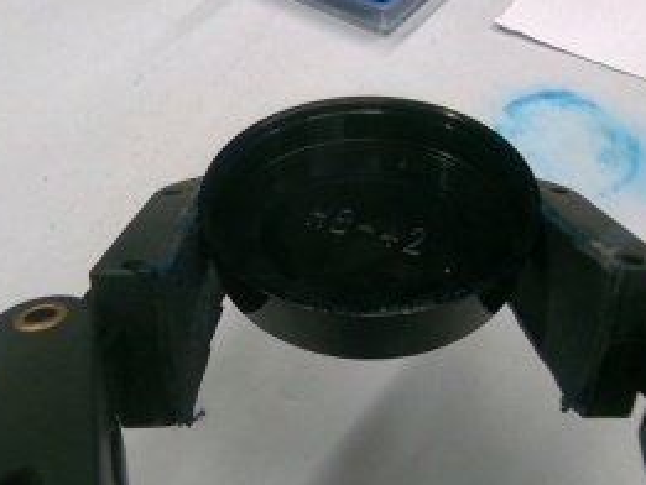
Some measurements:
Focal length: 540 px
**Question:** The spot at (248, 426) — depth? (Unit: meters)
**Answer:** 0.142m

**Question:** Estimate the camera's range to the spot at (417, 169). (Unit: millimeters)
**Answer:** 98mm

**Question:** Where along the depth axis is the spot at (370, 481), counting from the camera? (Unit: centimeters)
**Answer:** 13.0cm

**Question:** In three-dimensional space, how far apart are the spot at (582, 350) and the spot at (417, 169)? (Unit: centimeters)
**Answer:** 4.1cm

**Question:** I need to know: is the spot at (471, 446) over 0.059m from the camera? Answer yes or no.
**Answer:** yes

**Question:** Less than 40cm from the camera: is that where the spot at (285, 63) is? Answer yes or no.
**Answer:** yes

